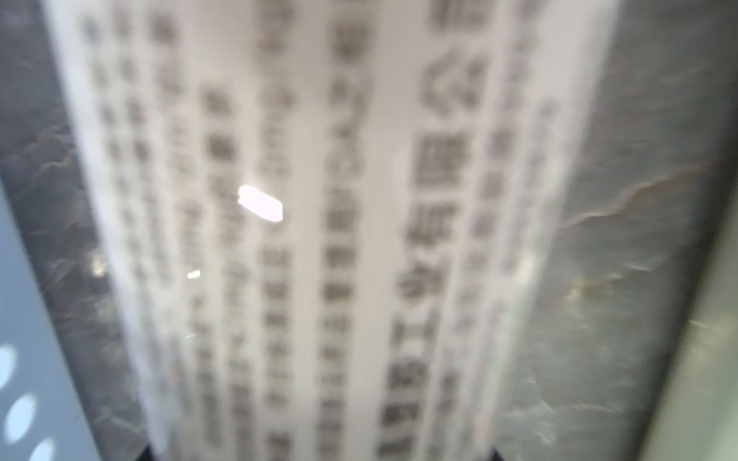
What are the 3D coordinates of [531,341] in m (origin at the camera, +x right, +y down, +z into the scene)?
(0.049, 0.031, 0.132)

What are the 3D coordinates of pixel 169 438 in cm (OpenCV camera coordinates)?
(-2.6, 2.5, 4.9)

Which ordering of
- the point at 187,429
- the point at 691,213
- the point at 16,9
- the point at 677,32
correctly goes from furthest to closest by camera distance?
the point at 691,213 > the point at 677,32 > the point at 16,9 > the point at 187,429

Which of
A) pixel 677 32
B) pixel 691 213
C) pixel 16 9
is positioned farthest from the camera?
pixel 691 213

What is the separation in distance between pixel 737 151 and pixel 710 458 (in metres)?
0.07

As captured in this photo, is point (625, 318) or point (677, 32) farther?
point (625, 318)

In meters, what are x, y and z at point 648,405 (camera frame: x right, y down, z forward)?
(0.090, 0.053, 0.149)

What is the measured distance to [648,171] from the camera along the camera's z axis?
0.11m

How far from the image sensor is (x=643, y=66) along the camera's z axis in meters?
0.10

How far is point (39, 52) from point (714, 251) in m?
0.19

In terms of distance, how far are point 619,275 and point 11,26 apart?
172 millimetres

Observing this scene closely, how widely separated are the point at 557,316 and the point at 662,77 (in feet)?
0.22

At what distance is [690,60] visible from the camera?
0.10 metres

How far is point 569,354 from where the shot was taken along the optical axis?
136 millimetres

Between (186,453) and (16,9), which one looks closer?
(186,453)

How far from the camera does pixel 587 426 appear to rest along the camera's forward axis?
5.88 inches

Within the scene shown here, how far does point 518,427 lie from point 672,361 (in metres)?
0.05

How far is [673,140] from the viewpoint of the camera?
11.2cm

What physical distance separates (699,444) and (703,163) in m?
0.07

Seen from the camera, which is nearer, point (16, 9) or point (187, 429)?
point (187, 429)

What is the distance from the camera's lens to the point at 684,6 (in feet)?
0.32

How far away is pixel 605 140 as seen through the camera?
0.11 m

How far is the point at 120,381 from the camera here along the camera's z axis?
4.58 inches
